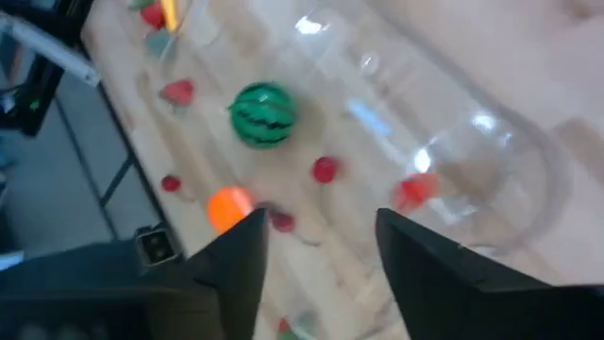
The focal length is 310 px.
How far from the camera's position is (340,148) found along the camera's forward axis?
0.285m

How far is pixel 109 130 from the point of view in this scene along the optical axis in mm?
506

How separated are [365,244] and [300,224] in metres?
0.069

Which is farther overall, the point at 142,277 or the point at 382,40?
the point at 142,277

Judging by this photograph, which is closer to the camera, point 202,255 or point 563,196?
point 202,255

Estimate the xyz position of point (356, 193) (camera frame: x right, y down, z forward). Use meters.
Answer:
(0.050, 0.022, 0.279)

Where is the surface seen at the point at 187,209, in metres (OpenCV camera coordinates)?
(-0.150, 0.053, 0.404)

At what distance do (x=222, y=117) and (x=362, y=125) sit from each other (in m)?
0.175

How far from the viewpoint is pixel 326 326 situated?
0.302 meters

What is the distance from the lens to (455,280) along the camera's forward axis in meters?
0.064

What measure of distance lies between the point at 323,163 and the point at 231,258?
217 mm

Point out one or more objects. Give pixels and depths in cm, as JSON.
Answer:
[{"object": "small red cherry", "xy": [324, 168], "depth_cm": 28.0}]

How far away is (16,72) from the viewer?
62.3 cm

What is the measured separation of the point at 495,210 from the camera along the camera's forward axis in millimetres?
222

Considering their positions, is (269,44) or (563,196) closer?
(563,196)

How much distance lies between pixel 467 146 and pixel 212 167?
27.5cm

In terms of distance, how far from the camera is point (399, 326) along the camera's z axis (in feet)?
0.864

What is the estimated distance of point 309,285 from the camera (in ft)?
1.017
